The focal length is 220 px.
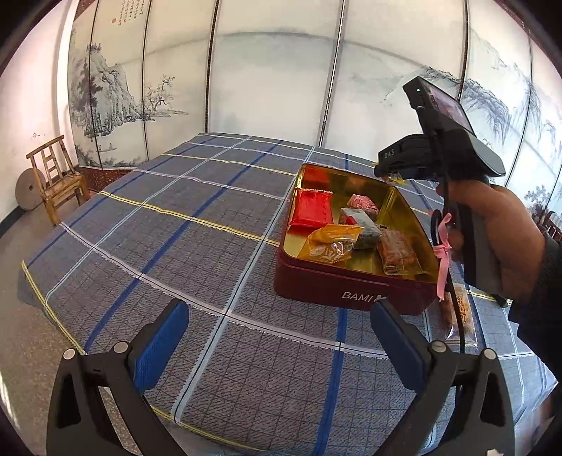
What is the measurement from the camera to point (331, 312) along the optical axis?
0.640ft

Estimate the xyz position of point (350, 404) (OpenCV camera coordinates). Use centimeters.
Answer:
(5.5, 12.9, 12.4)

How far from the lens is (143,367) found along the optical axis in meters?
0.055

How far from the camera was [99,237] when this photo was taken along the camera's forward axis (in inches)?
8.84

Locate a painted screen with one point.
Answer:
(116, 95)

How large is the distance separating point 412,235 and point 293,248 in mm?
171

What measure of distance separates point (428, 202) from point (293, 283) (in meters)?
0.465

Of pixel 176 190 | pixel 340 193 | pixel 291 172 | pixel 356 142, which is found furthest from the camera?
pixel 356 142

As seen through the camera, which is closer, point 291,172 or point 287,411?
point 287,411

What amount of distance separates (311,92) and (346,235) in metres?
0.685

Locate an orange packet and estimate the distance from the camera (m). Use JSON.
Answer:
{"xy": [332, 244], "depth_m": 0.224}

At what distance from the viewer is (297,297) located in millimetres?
198

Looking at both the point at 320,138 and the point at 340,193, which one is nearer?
the point at 340,193

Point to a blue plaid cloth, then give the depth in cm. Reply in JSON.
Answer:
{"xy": [176, 246], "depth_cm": 23.5}

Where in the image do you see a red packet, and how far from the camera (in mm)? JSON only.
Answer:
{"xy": [311, 207], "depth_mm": 311}

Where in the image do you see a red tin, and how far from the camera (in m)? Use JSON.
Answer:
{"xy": [351, 286], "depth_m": 0.178}

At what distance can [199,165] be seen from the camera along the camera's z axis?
1.413ft

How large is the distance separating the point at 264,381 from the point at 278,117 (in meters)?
0.841

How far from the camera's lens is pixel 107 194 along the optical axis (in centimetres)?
30.9

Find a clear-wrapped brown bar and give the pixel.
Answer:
(399, 254)

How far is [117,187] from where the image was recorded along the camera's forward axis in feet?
1.093

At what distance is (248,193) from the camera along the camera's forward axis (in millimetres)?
351

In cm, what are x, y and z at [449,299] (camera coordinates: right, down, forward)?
(20.7, 7.4, 19.6)
